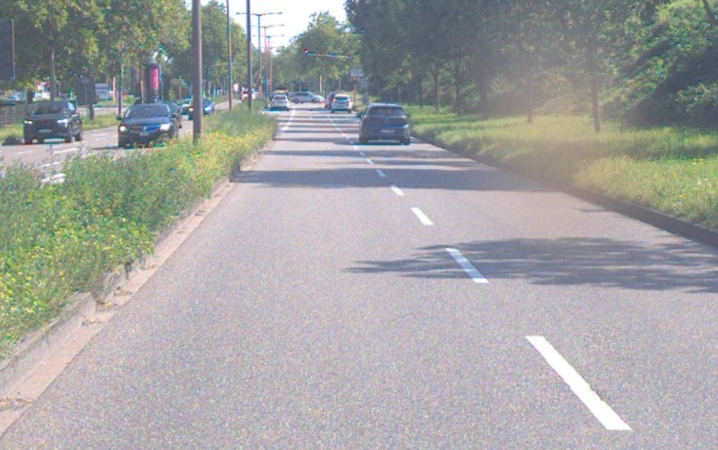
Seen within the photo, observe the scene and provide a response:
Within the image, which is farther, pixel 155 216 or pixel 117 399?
pixel 155 216

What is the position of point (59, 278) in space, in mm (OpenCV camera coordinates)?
(-2066, 346, 10401)

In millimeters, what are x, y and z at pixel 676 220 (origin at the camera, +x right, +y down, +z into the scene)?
(3965, -56, 18575)

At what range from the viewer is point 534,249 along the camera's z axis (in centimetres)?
1619

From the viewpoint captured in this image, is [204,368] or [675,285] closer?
[204,368]

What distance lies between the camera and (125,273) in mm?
12267

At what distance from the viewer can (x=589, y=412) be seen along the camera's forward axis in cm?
757

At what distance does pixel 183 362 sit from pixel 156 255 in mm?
5113

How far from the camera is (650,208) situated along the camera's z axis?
20.0 m

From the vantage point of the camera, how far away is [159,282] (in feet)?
42.8

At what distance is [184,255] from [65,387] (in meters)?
7.11

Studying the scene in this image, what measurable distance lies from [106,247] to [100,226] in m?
1.33

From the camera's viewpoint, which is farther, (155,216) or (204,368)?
(155,216)

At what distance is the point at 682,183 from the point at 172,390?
44.8ft

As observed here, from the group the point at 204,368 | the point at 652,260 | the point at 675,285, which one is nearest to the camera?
the point at 204,368

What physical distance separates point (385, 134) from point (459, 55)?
21858 millimetres

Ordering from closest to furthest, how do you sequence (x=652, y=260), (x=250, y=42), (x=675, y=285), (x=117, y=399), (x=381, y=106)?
(x=117, y=399) < (x=675, y=285) < (x=652, y=260) < (x=381, y=106) < (x=250, y=42)

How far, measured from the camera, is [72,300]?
389 inches

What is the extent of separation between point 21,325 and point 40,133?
5364cm

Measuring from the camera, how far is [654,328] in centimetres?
1049

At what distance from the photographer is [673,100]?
152 feet

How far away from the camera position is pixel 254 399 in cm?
793

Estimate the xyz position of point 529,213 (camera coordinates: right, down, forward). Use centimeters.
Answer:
(241, -16, 2111)
